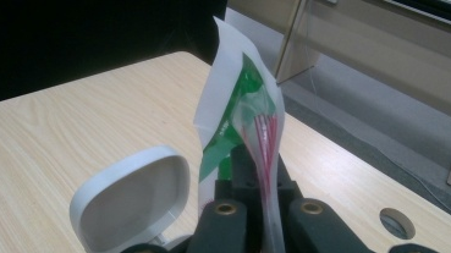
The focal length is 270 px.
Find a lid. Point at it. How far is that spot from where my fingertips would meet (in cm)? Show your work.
Where the fingertips would meet: pixel (247, 162), depth ≈ 11.2 cm
Lid: pixel (128, 202), depth ≈ 15.5 cm
Ahead = object depth - fingertip depth = 15.5 - 11.2 = 4.3 cm
Right of the fingertips ≈ -6.6 cm
Down from the fingertips ≈ 2.6 cm
Total distance = √(ahead² + right² + down²) = √(4.3² + (-6.6)² + 2.6²) = 8.3 cm
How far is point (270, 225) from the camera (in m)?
0.075
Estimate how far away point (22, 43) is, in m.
0.664
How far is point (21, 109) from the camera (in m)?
0.402
